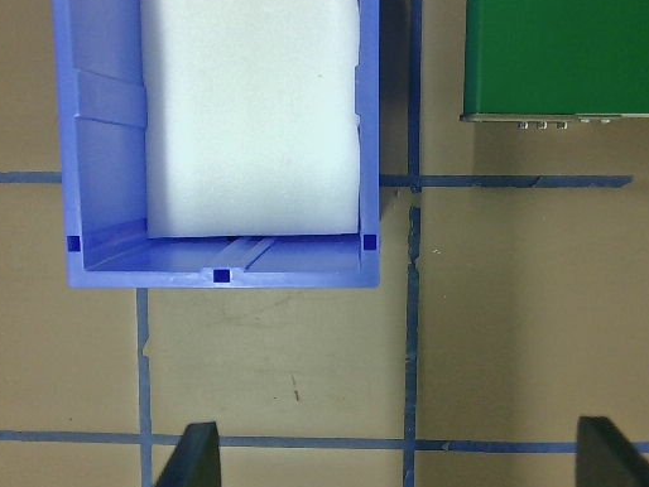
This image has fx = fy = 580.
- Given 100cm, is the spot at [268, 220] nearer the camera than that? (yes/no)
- Yes.
